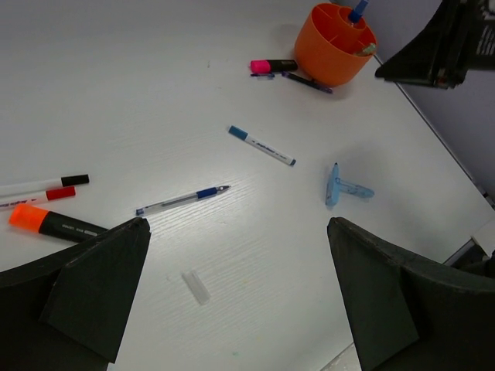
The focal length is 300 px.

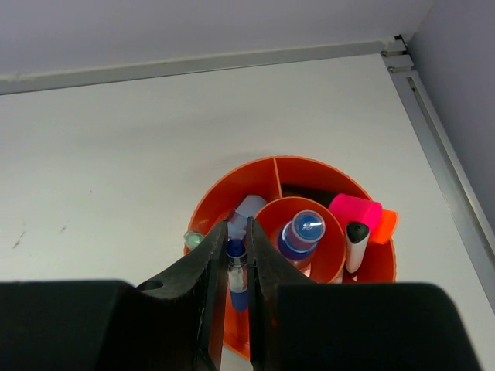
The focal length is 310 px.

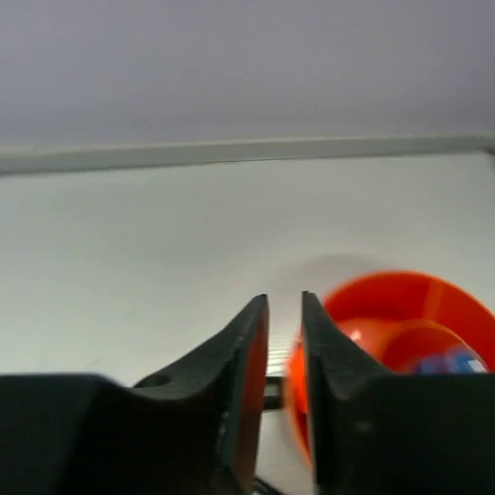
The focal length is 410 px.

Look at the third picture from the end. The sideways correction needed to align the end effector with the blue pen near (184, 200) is 83 mm left.
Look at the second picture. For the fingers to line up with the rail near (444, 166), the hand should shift 241 mm right.
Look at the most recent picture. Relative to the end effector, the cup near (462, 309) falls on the right.
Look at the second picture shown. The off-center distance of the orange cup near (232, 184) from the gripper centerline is 7 mm left.
